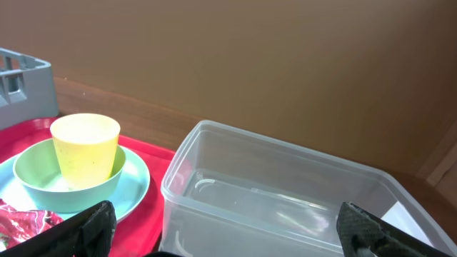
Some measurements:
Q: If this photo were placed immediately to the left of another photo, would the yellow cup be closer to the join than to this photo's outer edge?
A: no
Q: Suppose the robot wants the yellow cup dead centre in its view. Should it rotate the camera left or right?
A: left
